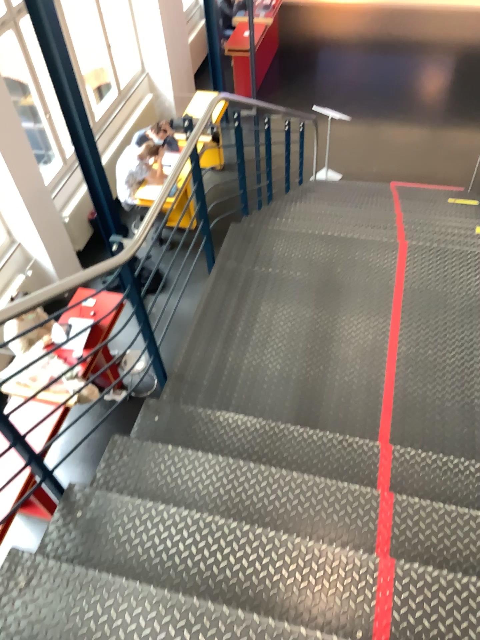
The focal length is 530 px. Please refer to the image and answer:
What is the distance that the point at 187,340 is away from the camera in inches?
118

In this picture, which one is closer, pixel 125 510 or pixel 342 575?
pixel 342 575

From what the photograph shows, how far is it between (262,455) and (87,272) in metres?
1.09

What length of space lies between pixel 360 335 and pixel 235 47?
7.86 feet

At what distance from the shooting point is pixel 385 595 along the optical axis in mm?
1604

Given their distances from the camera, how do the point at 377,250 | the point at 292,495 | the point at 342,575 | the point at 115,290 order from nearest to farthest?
the point at 342,575, the point at 292,495, the point at 115,290, the point at 377,250

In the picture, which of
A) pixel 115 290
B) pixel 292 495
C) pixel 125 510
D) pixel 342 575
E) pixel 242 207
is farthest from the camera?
pixel 242 207

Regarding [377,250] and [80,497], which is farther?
[377,250]

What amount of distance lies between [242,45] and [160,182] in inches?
86.1

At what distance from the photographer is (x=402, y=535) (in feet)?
6.14

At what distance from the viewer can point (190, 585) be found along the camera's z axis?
5.49 feet

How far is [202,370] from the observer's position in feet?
9.30

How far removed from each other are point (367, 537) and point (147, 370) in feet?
4.15

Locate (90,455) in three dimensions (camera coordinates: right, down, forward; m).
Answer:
(-0.61, 0.58, 2.19)

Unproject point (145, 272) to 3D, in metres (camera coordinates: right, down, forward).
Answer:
(-0.43, -0.19, 2.47)

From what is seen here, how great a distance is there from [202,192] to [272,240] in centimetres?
59

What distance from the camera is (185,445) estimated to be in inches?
91.4

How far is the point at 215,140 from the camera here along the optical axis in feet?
11.3

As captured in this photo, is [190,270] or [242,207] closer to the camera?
[190,270]

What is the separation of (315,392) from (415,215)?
2.22 meters

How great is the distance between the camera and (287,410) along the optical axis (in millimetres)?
2650

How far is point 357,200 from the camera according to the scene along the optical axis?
437cm

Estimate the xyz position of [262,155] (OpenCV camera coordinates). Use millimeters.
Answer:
(190, -1272, 4297)
